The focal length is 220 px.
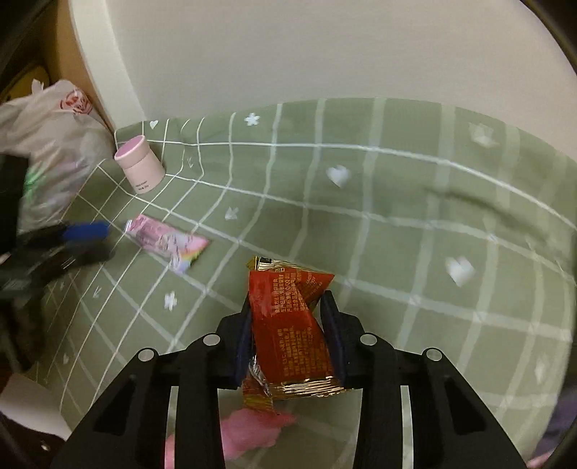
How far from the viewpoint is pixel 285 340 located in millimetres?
92

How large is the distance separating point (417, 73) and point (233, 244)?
0.646 ft

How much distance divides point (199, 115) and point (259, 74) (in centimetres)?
10.8

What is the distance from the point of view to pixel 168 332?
5.60 inches

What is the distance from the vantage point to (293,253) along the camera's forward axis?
0.167 m

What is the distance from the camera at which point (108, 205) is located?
240mm

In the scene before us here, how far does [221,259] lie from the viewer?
0.174m

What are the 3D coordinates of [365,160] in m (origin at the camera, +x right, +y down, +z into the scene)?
(0.050, -0.053, 0.131)

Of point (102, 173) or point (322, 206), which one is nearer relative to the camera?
point (322, 206)

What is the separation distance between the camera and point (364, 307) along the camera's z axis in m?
0.133

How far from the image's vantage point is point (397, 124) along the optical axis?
0.369ft

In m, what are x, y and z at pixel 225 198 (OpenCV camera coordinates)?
(-0.062, -0.043, 0.210)

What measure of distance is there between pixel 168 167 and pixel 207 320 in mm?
221

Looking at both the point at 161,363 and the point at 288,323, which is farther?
the point at 288,323

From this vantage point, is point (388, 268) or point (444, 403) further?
point (388, 268)

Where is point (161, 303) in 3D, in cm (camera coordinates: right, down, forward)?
(-10.5, 5.0, 15.6)

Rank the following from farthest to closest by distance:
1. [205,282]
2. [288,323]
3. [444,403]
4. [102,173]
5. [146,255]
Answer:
[102,173], [146,255], [205,282], [288,323], [444,403]

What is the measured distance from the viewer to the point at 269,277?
112mm

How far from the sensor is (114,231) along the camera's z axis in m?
0.210

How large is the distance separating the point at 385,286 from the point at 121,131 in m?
0.396

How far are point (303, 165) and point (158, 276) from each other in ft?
0.507

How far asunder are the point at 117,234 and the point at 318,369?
0.256 metres

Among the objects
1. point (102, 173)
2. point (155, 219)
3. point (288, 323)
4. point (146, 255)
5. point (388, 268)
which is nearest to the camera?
point (288, 323)
